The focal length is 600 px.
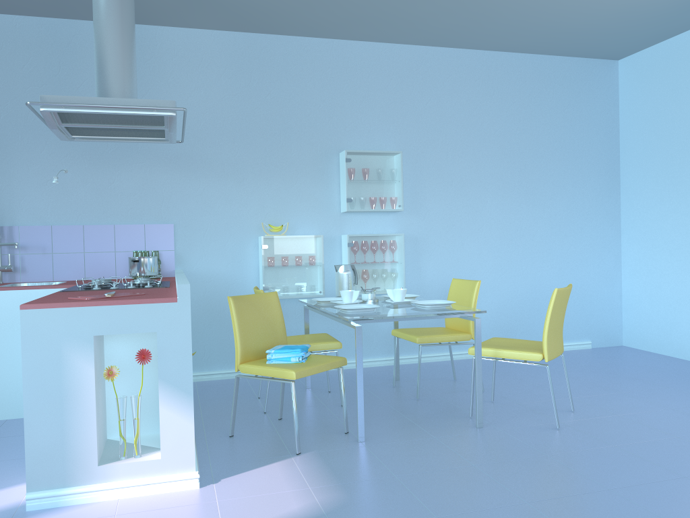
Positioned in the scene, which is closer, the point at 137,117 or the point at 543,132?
the point at 137,117

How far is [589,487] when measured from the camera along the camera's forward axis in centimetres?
226

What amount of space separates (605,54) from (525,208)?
1.48m

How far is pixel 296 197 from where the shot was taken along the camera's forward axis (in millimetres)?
4446

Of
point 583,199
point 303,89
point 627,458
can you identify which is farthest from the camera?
point 583,199

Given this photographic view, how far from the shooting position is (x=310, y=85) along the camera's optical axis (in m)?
4.47

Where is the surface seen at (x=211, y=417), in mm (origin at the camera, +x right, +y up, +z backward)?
(-743, -882, -3335)

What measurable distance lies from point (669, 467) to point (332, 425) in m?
1.55

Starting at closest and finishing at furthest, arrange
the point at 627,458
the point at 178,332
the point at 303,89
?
1. the point at 178,332
2. the point at 627,458
3. the point at 303,89

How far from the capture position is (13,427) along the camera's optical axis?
10.6ft

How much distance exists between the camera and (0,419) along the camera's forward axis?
3381 mm

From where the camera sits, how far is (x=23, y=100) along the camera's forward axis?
393 cm

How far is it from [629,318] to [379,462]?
3.51 meters

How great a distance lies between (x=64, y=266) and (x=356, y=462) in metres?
2.53

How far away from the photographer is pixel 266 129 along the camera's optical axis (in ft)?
14.4

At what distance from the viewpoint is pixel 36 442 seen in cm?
219

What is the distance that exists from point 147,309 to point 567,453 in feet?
6.17

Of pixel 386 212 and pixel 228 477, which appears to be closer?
pixel 228 477

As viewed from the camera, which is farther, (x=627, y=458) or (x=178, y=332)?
(x=627, y=458)

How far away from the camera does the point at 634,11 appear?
4.11m

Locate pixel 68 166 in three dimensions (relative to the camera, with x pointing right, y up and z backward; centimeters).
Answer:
(-186, 62, -401)

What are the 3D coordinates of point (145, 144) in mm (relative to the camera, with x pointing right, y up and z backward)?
(-1382, 798, -4149)

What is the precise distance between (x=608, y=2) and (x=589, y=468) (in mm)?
3049
